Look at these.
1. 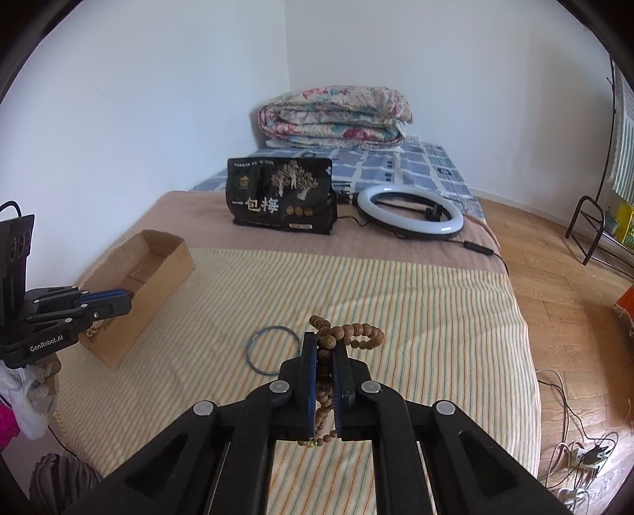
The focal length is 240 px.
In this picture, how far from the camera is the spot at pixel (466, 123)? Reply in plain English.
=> Somewhere near 110.5cm.
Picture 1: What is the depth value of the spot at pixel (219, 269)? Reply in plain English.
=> I'd estimate 40.7cm.
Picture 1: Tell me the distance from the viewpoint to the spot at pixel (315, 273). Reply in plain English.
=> About 38.7cm.
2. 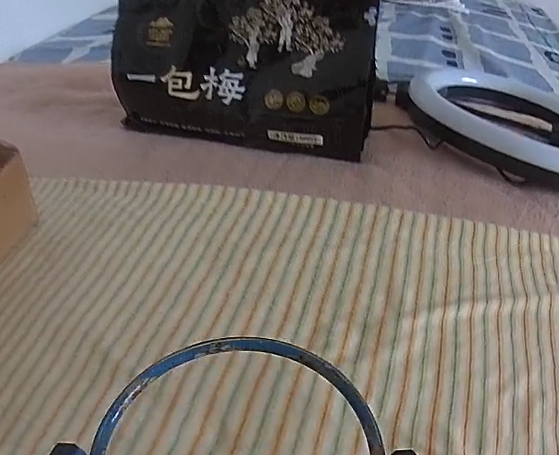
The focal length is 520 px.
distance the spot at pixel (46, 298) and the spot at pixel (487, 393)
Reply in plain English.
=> 26.7cm or so.
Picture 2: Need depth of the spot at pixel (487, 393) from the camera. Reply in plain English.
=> It's roughly 25.3cm from the lens.
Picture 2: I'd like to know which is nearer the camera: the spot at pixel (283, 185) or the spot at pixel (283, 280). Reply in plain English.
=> Pretty sure it's the spot at pixel (283, 280).
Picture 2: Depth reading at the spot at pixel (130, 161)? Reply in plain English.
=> Estimated at 43.5cm.
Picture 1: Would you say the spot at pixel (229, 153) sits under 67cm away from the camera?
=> Nope
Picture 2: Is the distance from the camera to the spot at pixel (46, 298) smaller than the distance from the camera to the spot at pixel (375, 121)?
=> Yep
